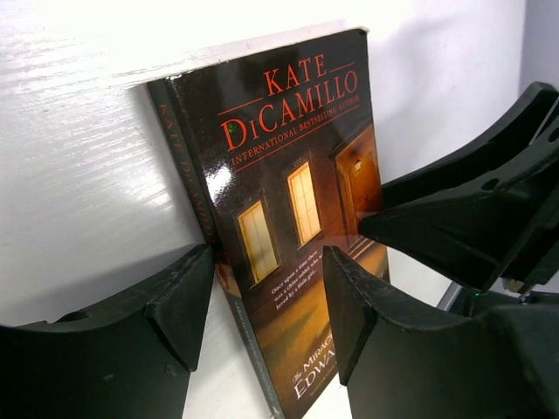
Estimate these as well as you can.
What depth would a depth sensor at the camera report for the point at (400, 391)?
0.064 m
What depth would a depth sensor at the camera report for the point at (172, 159)?
0.131 m
What depth would a depth sensor at the camera report for the point at (144, 160)?
0.124 m
What depth would a depth sensor at the camera report for the point at (498, 14)?
0.400 m
